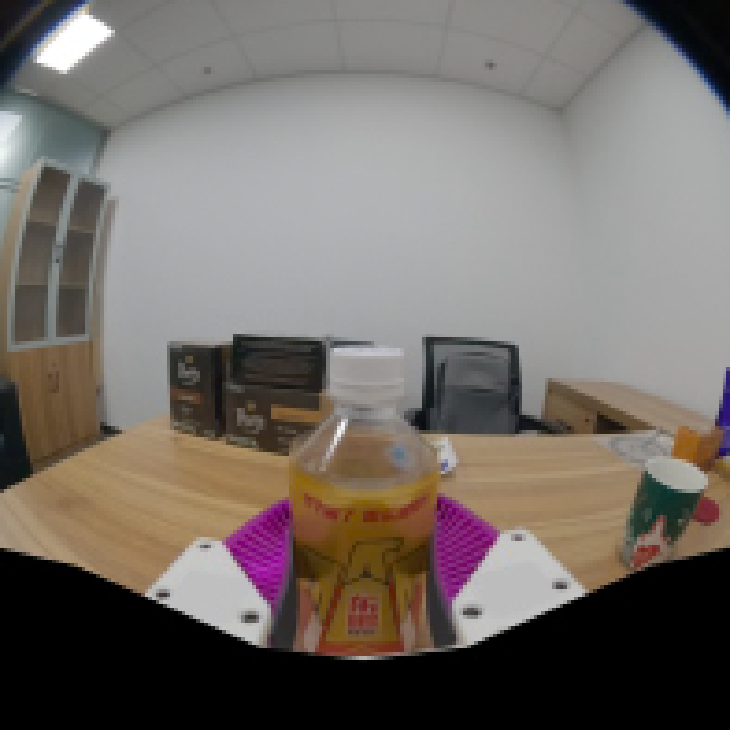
Guess how far the wooden table located at (116,498) is from the lens. 0.25 meters
Guess how far the spot at pixel (557,376) is from the lens. 1.59 meters
Guess how far the spot at pixel (357,161) is from the lens. 1.47 meters
Guess how far the spot at pixel (101,357) is from the lens. 1.69 meters
Guess how far the spot at pixel (405,168) is from the lens. 1.47 meters
Guess how far the spot at pixel (413,164) is from the lens. 1.46 meters
the depth at the spot at pixel (194,368)? 0.44 meters
Checking: how far is the spot at pixel (224,268) from my camera right now? 1.58 meters
